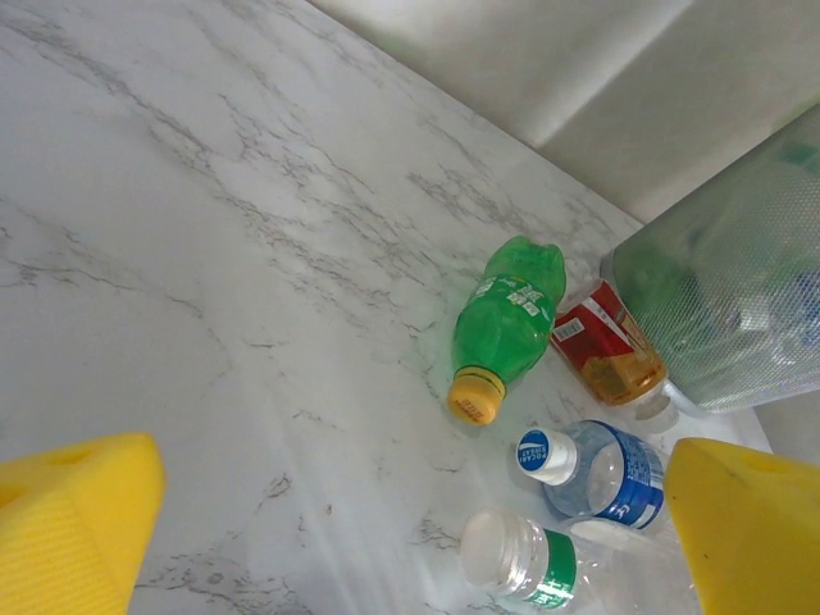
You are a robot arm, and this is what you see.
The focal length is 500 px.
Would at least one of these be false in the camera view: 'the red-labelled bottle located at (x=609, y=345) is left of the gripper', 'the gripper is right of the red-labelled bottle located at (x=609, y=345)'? Yes.
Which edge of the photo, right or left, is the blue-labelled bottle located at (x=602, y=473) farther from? Left.
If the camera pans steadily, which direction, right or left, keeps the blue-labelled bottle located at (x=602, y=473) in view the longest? Right.
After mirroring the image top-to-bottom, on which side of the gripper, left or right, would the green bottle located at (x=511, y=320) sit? Right.
